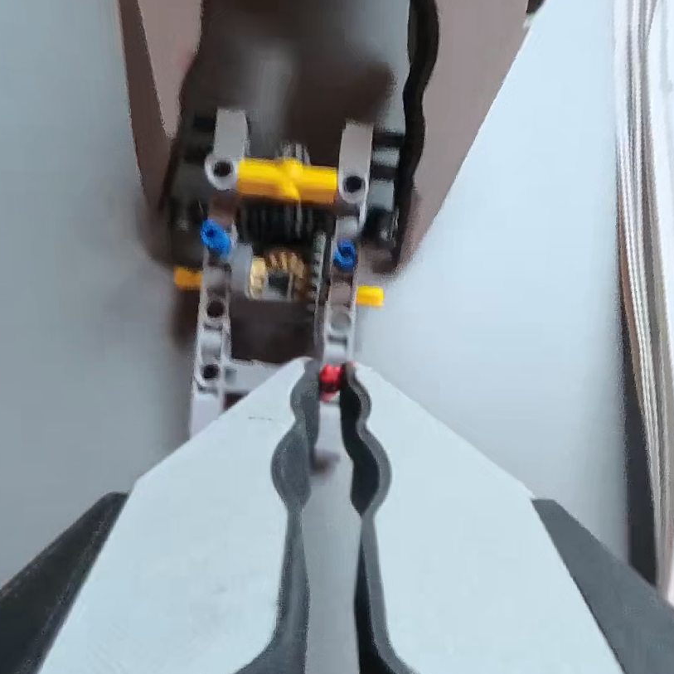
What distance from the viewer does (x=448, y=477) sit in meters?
0.098

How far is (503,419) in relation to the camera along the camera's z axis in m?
0.185

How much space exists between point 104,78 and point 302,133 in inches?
2.40

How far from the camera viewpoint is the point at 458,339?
0.630 ft

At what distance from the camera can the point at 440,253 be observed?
20.1 cm

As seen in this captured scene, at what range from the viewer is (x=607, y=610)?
0.245 feet

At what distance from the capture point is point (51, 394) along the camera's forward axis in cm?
17.8

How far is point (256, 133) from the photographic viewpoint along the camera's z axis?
20.9cm

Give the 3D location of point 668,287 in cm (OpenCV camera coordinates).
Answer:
(9.0, -1.2, 18.5)

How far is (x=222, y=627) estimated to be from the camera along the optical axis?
72mm

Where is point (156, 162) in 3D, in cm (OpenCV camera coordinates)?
(-4.4, -4.2, 17.3)

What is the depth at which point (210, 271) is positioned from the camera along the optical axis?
175mm

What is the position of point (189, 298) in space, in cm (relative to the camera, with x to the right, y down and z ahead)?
(-4.1, -1.0, 19.0)
